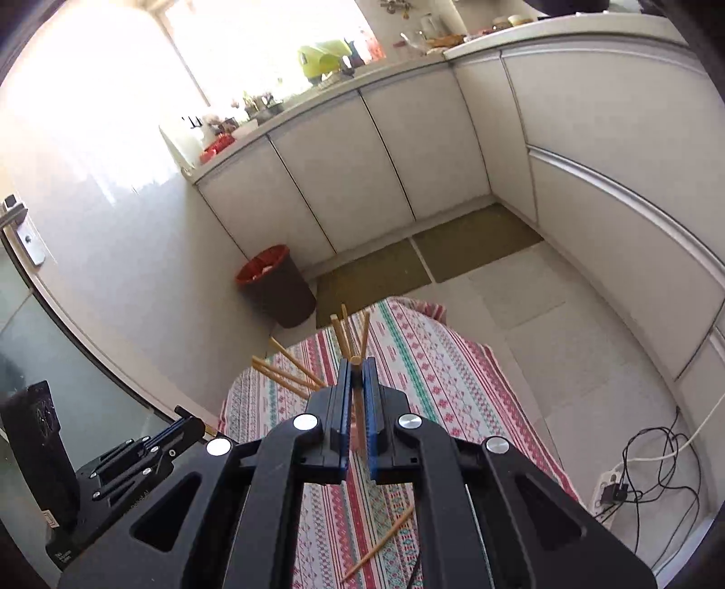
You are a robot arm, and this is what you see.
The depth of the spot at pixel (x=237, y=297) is 1099 millimeters.
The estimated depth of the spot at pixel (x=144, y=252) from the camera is 664 millimeters.
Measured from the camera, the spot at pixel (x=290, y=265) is 1114 millimeters away.
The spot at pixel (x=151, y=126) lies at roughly 760 millimeters from the camera.
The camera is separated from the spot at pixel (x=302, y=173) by 1060 millimeters.
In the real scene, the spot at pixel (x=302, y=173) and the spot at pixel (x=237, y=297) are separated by 585 millimeters, point to point.
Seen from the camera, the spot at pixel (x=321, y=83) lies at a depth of 1193 millimeters.
